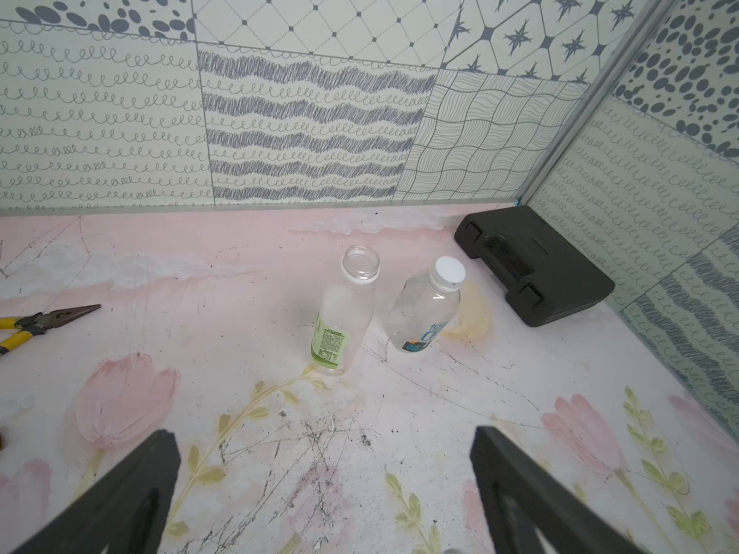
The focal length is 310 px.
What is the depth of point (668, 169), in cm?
58.6
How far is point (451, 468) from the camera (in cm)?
39.0
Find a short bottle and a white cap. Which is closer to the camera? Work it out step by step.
Short bottle: at (347, 306), depth ≈ 33.4 cm
White cap: at (448, 272), depth ≈ 37.8 cm
Depths: 33.4 < 37.8
Closer: short bottle
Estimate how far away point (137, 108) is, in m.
0.498
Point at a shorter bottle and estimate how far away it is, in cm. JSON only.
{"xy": [427, 303], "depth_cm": 40.6}
